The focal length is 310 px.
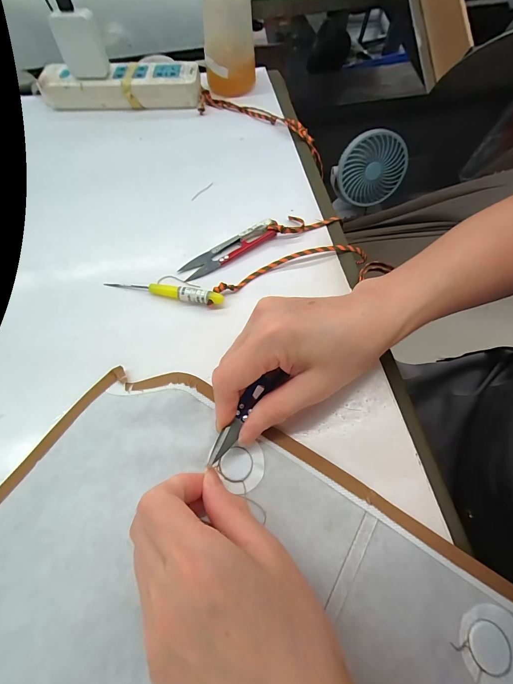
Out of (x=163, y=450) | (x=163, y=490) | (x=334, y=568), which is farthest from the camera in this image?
(x=163, y=450)

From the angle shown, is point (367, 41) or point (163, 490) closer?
point (163, 490)

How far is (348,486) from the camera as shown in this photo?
0.196 meters

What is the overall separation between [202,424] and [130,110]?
0.428 metres

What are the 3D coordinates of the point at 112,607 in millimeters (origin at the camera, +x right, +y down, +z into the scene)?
(-79, 147, 171)

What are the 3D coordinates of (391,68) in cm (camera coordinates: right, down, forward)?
(59.2, -120.4, 136.3)

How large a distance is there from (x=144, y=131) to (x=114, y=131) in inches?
1.52

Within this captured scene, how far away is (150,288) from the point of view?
268mm

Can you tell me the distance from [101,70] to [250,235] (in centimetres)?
30.0

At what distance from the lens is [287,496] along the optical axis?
19.6cm

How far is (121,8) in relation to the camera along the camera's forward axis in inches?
23.19

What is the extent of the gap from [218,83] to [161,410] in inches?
16.79

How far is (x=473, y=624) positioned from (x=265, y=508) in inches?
4.82

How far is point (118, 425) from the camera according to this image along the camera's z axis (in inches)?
8.49

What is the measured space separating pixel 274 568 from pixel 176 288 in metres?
0.208

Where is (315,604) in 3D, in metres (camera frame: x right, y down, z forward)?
(0.026, 0.117, 0.138)

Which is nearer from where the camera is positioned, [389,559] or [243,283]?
[389,559]

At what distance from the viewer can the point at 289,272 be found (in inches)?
11.07

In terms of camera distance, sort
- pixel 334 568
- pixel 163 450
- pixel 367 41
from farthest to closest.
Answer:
pixel 367 41
pixel 163 450
pixel 334 568

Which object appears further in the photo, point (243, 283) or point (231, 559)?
point (243, 283)

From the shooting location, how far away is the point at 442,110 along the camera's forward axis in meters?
1.152

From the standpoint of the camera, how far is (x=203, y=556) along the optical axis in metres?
0.129

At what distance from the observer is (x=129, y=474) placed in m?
0.203
